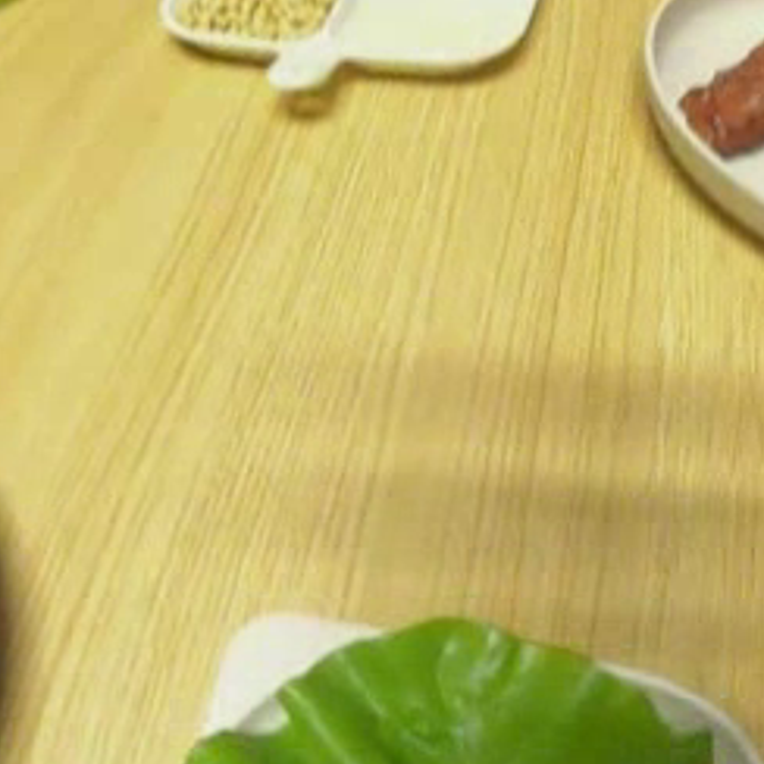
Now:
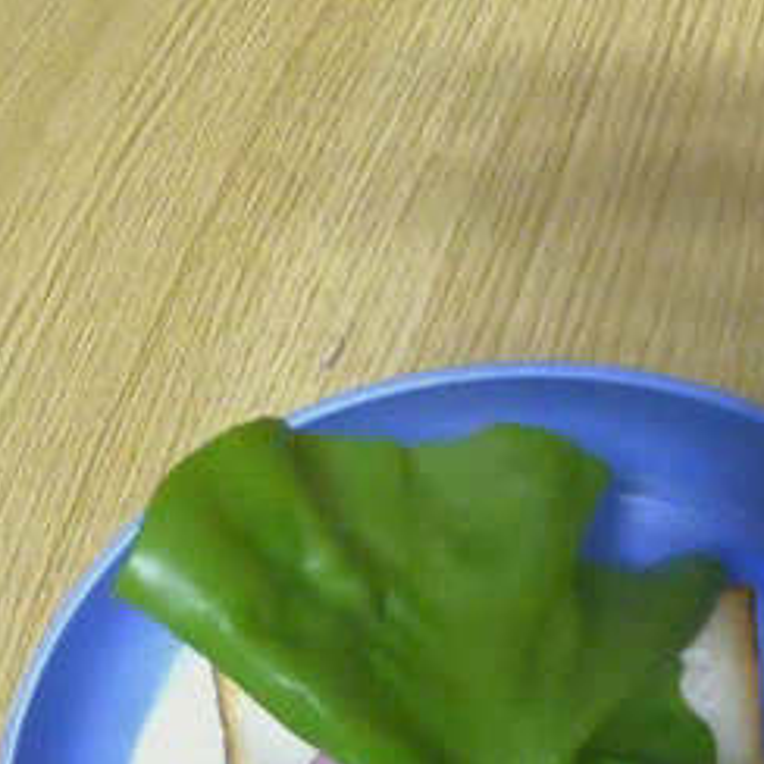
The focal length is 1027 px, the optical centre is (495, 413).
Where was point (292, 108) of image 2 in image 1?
out of view
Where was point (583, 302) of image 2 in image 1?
out of view
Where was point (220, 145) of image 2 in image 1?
out of view
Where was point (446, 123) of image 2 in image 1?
out of view
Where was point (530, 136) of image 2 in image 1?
out of view
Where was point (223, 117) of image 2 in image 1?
out of view
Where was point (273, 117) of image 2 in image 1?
out of view
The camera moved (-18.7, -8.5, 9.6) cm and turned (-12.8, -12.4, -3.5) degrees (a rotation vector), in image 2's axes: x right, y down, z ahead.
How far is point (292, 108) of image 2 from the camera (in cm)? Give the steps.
Same point in image 1: out of view, so can't triangulate
Depth by eye ≈ 27.3 cm
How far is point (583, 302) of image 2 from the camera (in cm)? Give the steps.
Same point in image 1: out of view, so can't triangulate
Depth by eye ≈ 24.2 cm
